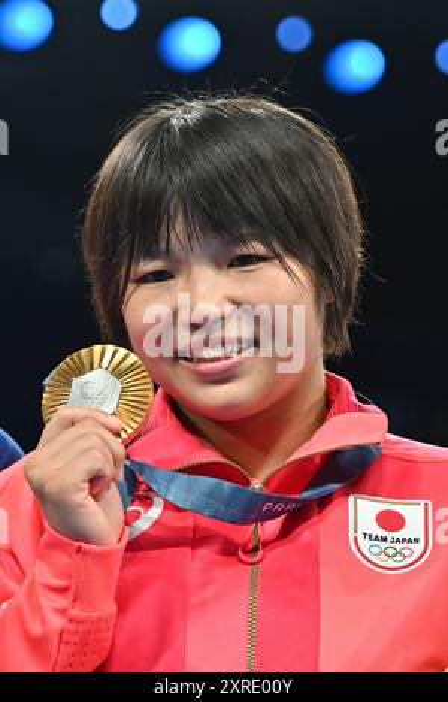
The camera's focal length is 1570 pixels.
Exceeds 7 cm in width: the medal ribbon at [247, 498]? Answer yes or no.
no
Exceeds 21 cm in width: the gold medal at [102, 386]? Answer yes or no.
no
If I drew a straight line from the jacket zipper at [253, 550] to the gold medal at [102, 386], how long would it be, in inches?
approx. 7.1 in
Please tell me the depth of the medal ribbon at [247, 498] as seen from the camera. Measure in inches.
approx. 49.1 in
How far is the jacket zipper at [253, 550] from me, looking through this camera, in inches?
approx. 49.8 in
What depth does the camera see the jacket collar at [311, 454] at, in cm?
approx. 127.3 cm
